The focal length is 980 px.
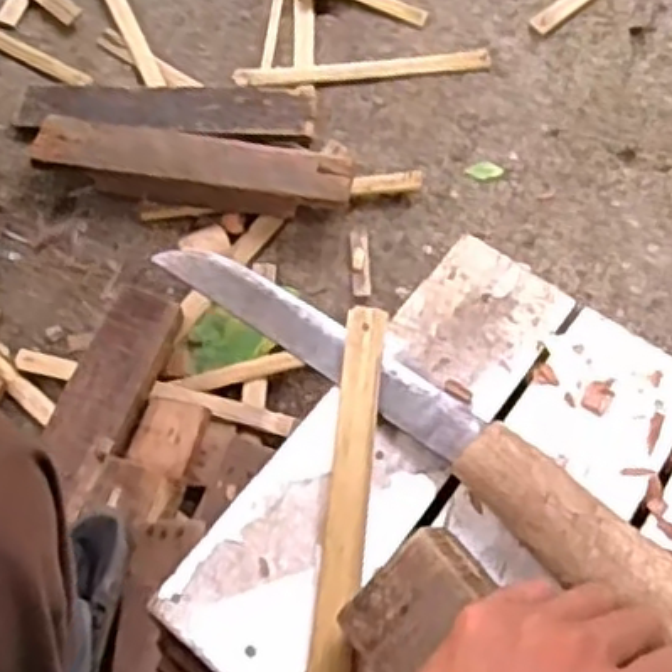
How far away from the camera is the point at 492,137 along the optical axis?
1.034 m

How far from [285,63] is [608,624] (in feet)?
2.629

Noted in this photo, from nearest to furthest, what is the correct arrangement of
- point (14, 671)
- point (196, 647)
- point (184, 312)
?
1. point (14, 671)
2. point (196, 647)
3. point (184, 312)

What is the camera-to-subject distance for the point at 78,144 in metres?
0.955

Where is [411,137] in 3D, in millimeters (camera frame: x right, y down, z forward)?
(80, -211, 1025)

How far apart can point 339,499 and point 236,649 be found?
0.087 m

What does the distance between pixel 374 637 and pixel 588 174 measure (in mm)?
691

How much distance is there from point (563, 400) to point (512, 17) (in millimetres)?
684

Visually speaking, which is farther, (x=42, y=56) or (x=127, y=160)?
(x=42, y=56)

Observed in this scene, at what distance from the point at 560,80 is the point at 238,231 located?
402 mm

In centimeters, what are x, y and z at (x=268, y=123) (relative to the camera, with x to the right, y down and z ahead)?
(-6.7, -21.3, 97.0)

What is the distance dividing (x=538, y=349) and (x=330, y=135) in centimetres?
52.2

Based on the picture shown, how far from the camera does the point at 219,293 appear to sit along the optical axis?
601 millimetres

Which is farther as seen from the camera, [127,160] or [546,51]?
[546,51]

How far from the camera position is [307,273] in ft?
3.154

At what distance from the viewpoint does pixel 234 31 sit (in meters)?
1.090

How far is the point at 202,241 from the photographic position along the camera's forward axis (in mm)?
954

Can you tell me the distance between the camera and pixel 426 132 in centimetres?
102.6

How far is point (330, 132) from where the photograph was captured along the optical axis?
3.371 feet

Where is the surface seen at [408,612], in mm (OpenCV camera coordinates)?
(32, 122, 448)

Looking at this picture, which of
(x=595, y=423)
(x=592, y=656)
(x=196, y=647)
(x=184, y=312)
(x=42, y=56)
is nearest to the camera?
(x=592, y=656)

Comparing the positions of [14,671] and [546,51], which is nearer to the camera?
[14,671]

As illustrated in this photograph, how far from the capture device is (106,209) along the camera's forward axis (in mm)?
980
